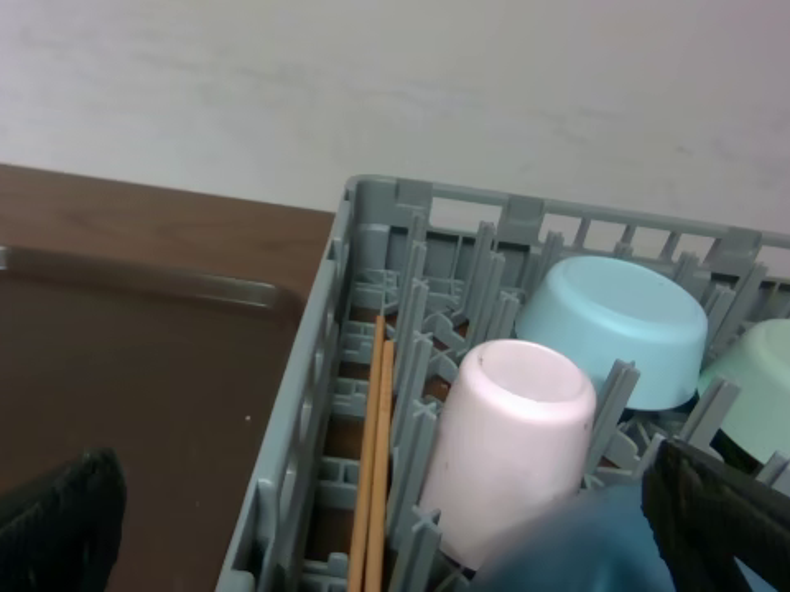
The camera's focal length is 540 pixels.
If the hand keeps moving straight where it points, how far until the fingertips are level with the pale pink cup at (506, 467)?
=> approximately 9.1 centimeters
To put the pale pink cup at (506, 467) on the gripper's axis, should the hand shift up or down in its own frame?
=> down
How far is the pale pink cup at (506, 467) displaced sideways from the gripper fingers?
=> right: 5.1 centimeters
